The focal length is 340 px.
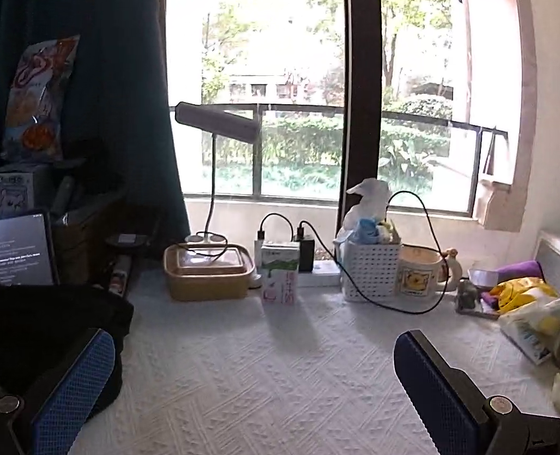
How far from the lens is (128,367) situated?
406mm

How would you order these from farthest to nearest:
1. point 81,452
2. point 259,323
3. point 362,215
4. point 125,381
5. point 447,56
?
point 447,56
point 362,215
point 259,323
point 125,381
point 81,452

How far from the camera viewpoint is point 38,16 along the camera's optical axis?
0.581 metres

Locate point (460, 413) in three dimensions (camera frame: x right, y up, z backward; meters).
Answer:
(0.046, -0.046, -0.065)

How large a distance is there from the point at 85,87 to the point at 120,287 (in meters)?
0.515

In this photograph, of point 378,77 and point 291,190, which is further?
point 291,190

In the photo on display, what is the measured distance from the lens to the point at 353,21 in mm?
655

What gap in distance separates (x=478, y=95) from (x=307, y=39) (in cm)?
124.0

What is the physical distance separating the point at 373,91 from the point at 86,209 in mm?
686

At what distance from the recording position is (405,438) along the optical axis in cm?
31.4

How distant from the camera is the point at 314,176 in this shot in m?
2.260

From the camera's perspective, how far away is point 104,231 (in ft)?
2.164

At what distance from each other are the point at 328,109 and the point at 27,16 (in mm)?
1823

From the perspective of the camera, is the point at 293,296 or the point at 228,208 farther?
the point at 228,208

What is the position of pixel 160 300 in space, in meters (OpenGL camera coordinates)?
(-0.217, -0.134, -0.577)

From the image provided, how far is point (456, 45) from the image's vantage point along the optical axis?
1849 millimetres

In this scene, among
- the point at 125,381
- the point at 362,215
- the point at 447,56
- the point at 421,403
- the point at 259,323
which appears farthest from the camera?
the point at 447,56

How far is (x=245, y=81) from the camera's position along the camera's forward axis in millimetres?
2066

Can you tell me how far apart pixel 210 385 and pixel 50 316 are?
0.885 feet

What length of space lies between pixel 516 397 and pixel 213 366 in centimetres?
44.6

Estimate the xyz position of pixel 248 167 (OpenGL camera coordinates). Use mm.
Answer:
(-215, 415, -2285)

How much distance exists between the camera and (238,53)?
200.4cm

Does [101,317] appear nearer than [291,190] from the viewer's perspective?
Yes
